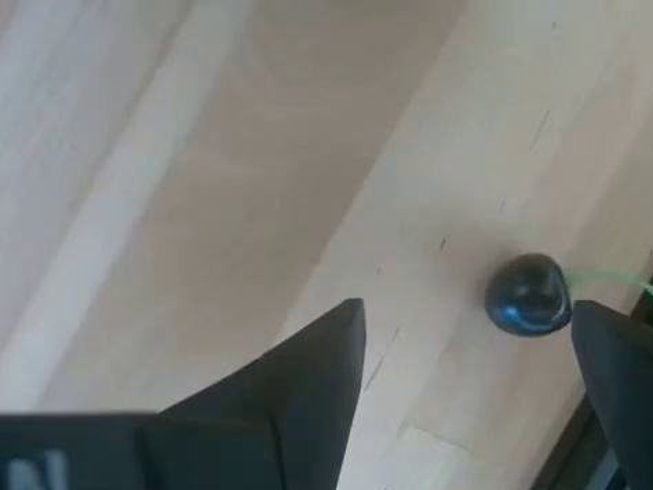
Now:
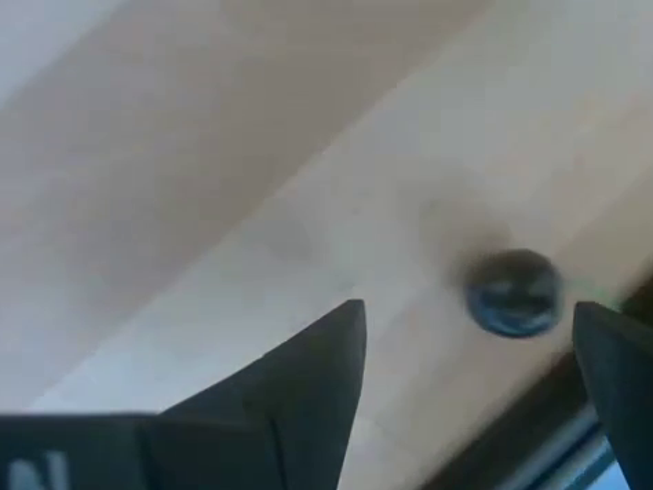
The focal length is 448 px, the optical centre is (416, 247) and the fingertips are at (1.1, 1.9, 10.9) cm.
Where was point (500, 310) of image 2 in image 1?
[524, 312]
